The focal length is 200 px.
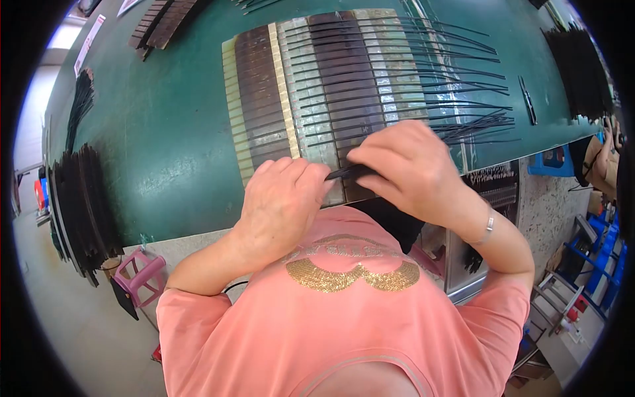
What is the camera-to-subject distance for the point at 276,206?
17.7 centimetres

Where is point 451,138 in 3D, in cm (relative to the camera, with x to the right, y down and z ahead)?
(18.3, -7.7, 24.0)

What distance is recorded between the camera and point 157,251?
1.12m

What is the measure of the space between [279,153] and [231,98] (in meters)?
0.10

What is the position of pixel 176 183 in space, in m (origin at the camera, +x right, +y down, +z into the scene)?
(-0.239, -0.015, 0.270)

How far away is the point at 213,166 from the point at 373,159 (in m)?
0.22

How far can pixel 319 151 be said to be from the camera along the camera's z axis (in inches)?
9.82

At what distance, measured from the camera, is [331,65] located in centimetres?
22.1

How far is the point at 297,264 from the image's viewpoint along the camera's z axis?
213mm

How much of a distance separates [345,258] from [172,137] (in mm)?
316

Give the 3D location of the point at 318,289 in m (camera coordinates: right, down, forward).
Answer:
(-0.004, 0.095, 0.185)

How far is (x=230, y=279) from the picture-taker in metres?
0.22

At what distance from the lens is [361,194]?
266 millimetres

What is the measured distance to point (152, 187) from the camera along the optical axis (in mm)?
274

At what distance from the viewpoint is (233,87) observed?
0.754 ft

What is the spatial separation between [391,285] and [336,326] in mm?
73

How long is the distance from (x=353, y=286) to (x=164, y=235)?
1.144 feet

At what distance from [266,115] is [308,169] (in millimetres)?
103
